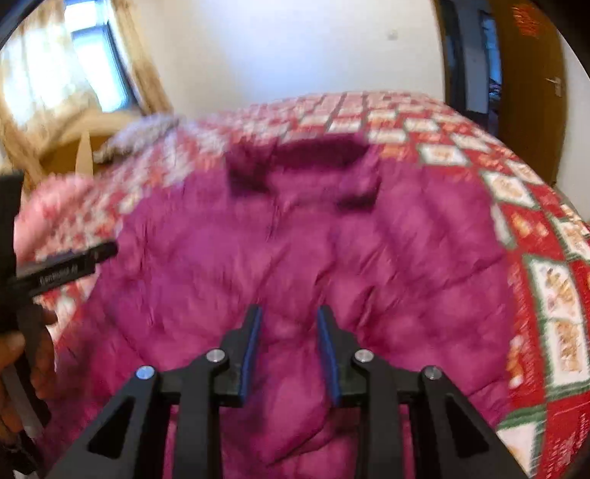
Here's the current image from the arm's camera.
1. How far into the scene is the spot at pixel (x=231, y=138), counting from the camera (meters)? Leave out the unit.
0.640
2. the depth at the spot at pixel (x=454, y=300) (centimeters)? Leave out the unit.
12.1
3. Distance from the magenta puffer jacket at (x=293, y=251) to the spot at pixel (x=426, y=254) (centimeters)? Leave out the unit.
10.2
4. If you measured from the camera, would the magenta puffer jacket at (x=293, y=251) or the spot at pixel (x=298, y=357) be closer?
spot at pixel (x=298, y=357)
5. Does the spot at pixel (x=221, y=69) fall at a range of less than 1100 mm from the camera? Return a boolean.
false
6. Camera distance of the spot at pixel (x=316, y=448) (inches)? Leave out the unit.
3.3
